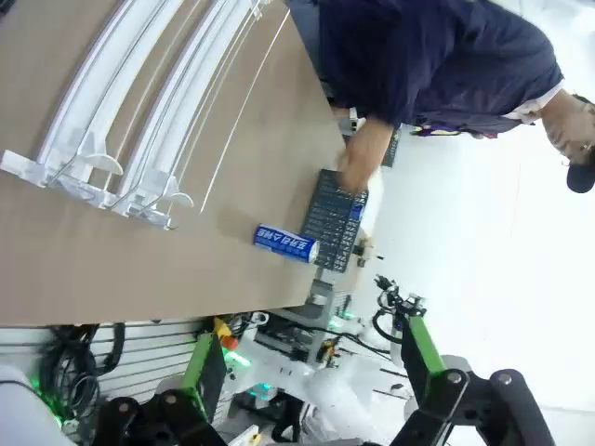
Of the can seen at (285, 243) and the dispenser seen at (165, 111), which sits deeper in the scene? The can
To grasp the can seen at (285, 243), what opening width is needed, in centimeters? 5.1 centimeters
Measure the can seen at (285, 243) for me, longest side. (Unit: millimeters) 138 millimeters
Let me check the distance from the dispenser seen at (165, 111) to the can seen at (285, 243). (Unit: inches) 15.9 inches
